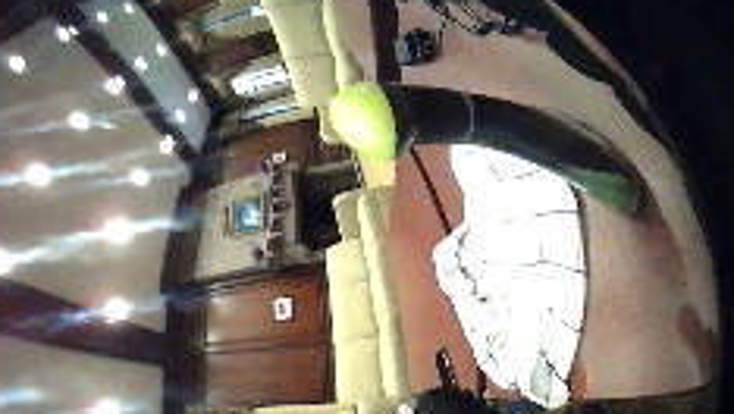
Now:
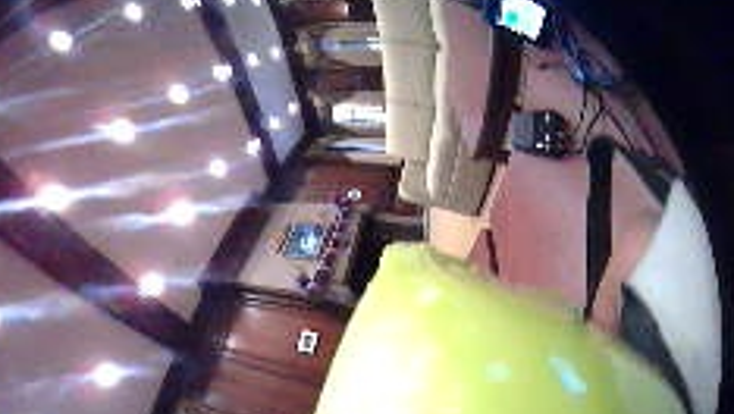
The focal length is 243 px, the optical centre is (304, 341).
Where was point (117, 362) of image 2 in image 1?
[112, 396]
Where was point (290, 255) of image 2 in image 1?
[237, 234]
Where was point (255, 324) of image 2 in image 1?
[228, 311]
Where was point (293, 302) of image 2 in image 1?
[256, 277]
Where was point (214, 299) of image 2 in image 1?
[180, 302]
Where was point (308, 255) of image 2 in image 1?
[255, 228]
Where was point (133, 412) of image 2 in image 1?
out of view
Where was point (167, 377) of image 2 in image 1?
[164, 393]
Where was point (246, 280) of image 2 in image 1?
[204, 273]
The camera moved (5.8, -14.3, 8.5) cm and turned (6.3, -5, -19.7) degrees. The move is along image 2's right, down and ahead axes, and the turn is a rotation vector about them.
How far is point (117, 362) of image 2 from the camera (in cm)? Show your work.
Match in image 1: (112, 396)
Lens distortion: too large to triangulate
Depth by eye: about 323.4 cm
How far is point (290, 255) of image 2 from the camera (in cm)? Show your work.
Match in image 1: (237, 234)
Lens distortion: too large to triangulate
Depth by eye: about 394.8 cm
